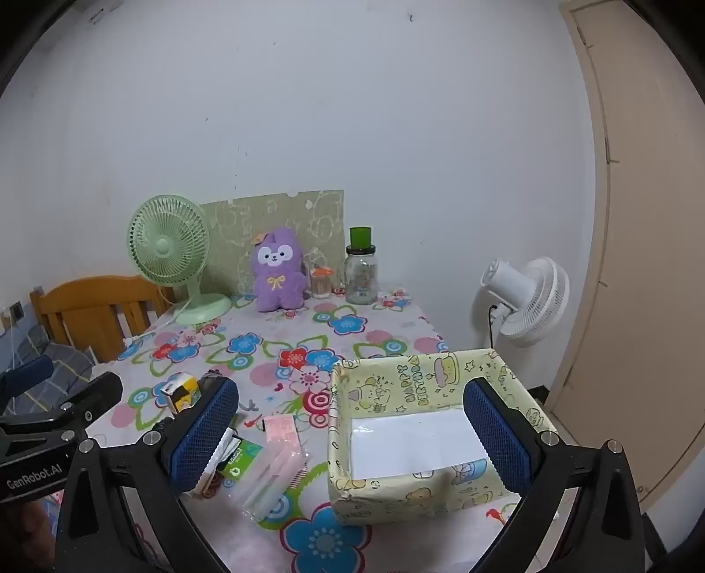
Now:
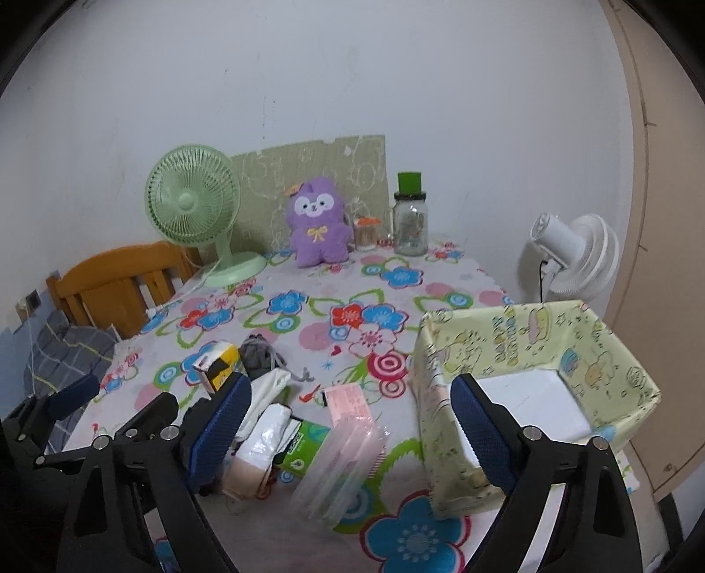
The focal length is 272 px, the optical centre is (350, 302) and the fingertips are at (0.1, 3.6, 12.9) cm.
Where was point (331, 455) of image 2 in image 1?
[261, 467]
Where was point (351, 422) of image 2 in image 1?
[281, 444]
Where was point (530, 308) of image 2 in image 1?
[434, 357]
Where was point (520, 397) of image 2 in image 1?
[430, 433]
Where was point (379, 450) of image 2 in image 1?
[300, 468]
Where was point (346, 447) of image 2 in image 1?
[274, 463]
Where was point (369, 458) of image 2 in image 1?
[291, 472]
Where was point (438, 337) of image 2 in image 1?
[349, 380]
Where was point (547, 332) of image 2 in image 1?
[455, 377]
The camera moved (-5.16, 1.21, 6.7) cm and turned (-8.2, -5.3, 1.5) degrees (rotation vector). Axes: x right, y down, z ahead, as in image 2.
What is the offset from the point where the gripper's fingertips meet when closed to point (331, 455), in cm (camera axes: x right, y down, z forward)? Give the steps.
Match in image 1: (261, 467)
Lens distortion: too large to triangulate
Depth ≈ 20.3 cm
Right of the camera ≈ -1.6 cm
Down from the camera ≈ 12.9 cm
Offset = (right, down, depth) - fingertips = (-1.6, 12.9, 20.3) - (0.1, 3.6, 12.9) = (-1.7, 9.3, 7.4) cm
Is that point where the fingertips would close? no
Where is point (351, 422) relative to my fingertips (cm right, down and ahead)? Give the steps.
Match in image 1: (281, 444)
Lens distortion: too large to triangulate
Depth ≈ 24.1 cm
Right of the camera ≈ 0.1 cm
Down from the camera ≈ 11.4 cm
Offset = (right, down, depth) - fingertips = (0.1, 11.4, 24.1) - (0.1, 3.6, 12.9) = (0.0, 7.8, 11.2) cm
Is that point where the fingertips would close? no
